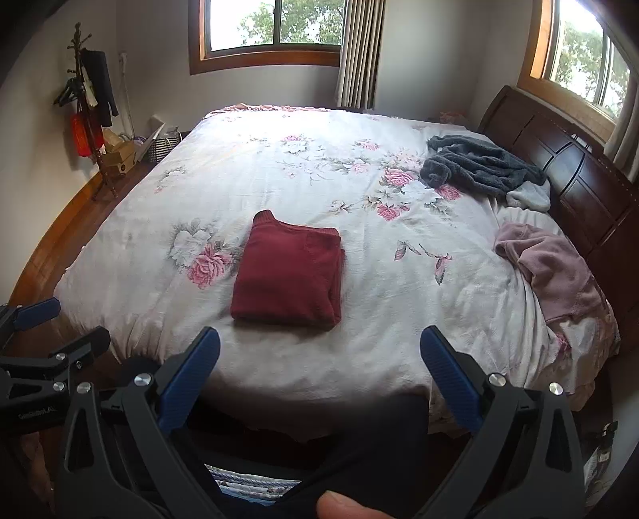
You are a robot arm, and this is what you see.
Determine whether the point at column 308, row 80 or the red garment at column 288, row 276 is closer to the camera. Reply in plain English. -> The nearer one is the red garment at column 288, row 276.
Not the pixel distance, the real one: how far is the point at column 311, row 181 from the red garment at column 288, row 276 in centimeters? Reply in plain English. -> About 49.2cm, straight-line.
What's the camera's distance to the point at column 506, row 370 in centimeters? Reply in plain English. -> Its depth is about 41.8cm.
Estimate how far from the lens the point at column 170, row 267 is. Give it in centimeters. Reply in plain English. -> Roughly 56.0cm.
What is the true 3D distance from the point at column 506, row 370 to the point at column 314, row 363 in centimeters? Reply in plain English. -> approx 46.3cm
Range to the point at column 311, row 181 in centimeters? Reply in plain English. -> Around 88.8cm.
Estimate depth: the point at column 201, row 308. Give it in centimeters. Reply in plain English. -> Close to 50.2cm.
